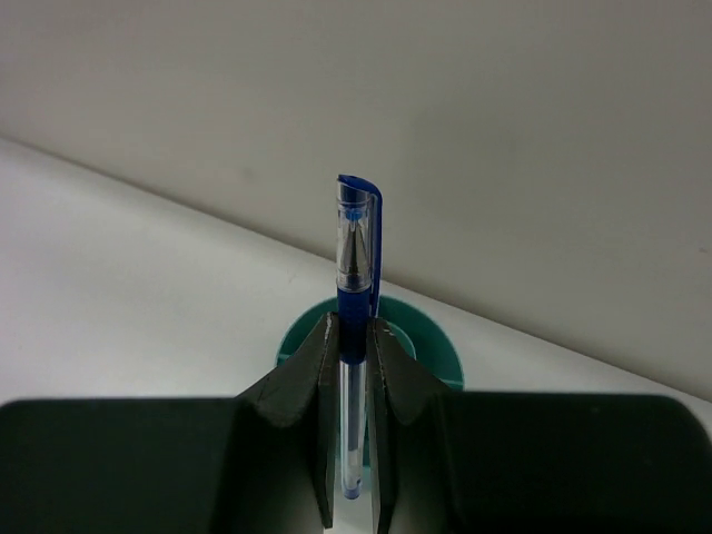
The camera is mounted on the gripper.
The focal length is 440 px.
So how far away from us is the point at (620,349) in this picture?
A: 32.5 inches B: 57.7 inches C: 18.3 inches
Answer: C
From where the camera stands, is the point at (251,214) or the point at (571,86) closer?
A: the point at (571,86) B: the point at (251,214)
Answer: A
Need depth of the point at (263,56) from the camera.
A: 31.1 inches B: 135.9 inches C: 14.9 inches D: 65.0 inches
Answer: C
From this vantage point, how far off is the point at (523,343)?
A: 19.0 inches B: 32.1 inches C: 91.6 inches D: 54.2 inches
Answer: A
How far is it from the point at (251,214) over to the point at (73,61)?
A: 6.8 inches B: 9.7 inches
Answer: B
